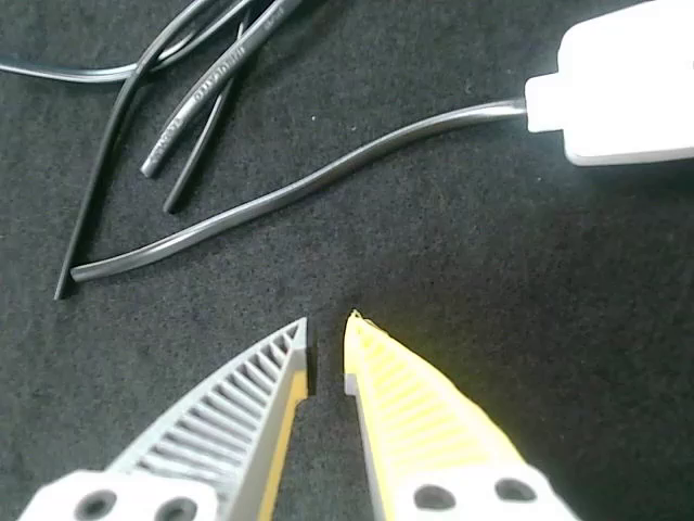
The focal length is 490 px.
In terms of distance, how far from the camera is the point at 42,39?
153mm

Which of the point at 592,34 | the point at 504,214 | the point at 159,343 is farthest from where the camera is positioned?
the point at 159,343

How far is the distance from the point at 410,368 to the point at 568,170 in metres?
0.062

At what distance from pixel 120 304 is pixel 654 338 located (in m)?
0.142

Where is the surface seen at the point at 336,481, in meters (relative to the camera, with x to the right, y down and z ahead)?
(0.000, 0.061, 0.133)

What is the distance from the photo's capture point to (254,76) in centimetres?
13.7

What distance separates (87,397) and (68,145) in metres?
0.077

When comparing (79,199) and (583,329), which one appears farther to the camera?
(79,199)

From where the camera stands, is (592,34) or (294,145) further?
(294,145)

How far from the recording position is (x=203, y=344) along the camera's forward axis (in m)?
0.142

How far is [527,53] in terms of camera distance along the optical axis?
0.121 m

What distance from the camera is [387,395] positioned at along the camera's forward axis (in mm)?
98

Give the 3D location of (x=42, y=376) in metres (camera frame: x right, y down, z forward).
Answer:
(-0.091, 0.038, 0.154)

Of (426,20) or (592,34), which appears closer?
(592,34)

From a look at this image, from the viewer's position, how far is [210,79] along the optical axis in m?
0.138

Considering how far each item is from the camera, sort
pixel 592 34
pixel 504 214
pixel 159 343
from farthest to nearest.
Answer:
pixel 159 343, pixel 504 214, pixel 592 34

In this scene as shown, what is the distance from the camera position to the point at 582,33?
0.102 m

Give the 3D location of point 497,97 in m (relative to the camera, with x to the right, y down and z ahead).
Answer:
(0.040, -0.039, 0.123)

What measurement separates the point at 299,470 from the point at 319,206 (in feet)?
0.237

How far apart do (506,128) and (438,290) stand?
0.044 m

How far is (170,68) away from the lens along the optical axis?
5.63 inches

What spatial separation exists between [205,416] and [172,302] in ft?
0.199

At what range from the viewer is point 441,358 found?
127 mm
